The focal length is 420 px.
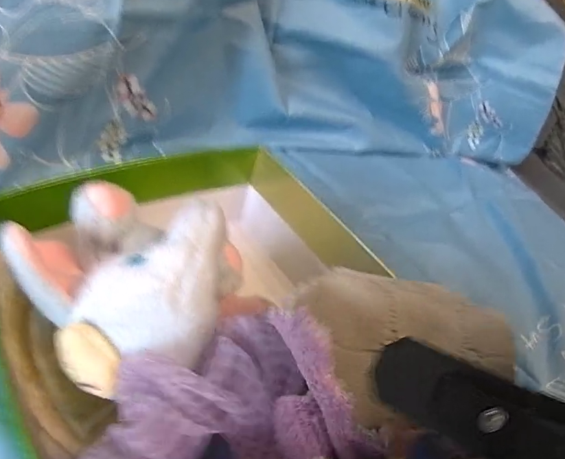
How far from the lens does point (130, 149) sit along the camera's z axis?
386 mm

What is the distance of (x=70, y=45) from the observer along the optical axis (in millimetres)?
270

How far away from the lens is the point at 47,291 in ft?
0.475

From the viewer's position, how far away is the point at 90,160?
1.175 ft

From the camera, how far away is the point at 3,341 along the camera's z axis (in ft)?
0.523

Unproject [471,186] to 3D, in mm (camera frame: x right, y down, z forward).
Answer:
(272, -73, 577)

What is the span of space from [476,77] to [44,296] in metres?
0.647

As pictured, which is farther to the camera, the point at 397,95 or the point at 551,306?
the point at 397,95

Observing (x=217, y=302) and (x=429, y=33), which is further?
(x=429, y=33)

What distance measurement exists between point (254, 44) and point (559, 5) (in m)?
1.167

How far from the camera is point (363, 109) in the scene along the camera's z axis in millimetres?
523

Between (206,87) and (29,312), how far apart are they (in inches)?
11.82

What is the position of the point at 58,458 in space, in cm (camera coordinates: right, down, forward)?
(-11.1, 10.0, 15.9)

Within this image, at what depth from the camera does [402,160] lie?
22.32 inches

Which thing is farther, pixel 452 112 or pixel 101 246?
pixel 452 112

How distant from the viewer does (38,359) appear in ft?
0.548

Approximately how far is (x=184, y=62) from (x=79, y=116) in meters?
0.108
